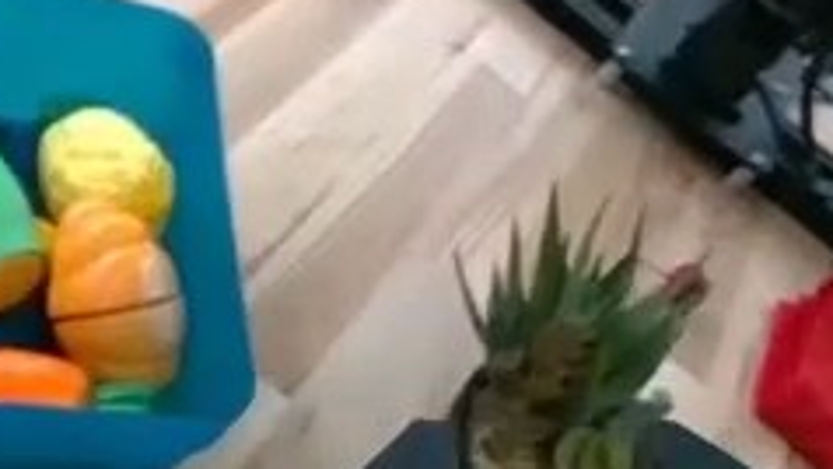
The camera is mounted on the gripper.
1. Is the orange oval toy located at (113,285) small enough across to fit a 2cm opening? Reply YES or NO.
NO
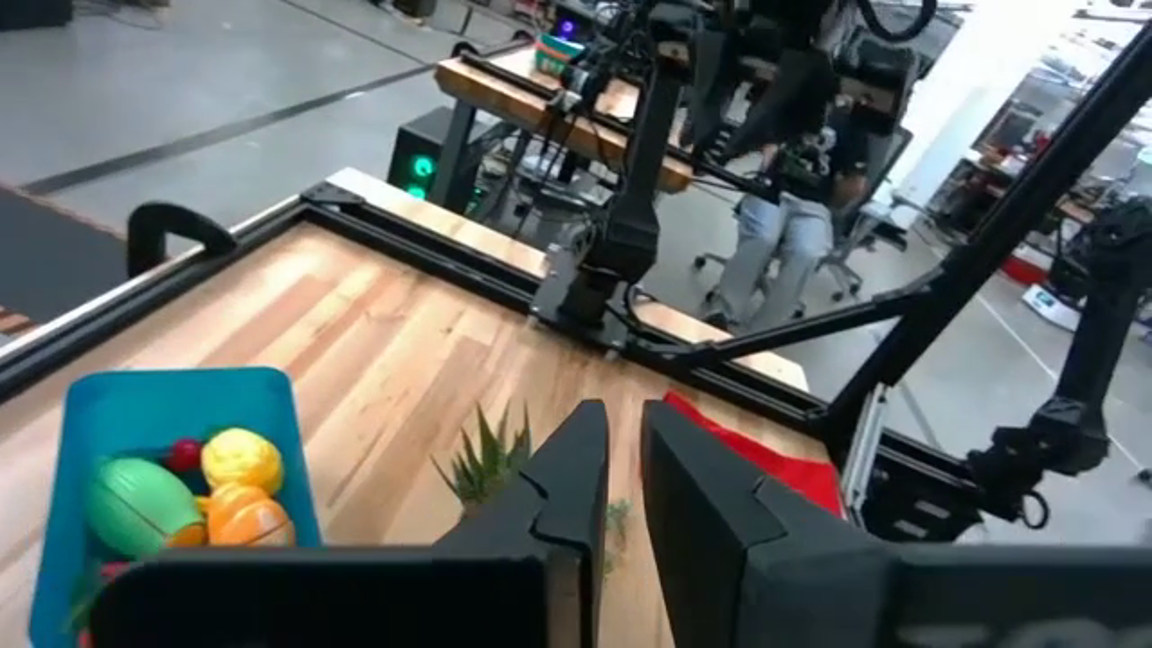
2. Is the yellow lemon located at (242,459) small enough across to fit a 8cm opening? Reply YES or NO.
YES
